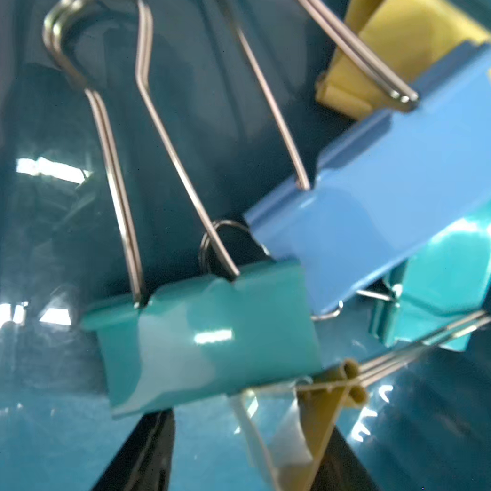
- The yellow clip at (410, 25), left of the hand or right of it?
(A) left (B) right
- (B) right
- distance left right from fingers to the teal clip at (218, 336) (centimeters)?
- 0.4 cm to the left
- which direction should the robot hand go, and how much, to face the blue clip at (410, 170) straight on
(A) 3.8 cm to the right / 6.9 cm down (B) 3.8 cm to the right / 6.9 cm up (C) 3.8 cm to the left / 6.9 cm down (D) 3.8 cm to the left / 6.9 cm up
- (B) 3.8 cm to the right / 6.9 cm up
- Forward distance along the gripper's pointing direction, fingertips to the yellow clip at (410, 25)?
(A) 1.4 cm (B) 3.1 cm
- (A) 1.4 cm
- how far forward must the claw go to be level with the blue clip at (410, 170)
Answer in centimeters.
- 0.6 cm
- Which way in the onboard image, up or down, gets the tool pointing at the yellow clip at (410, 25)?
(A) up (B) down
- (A) up
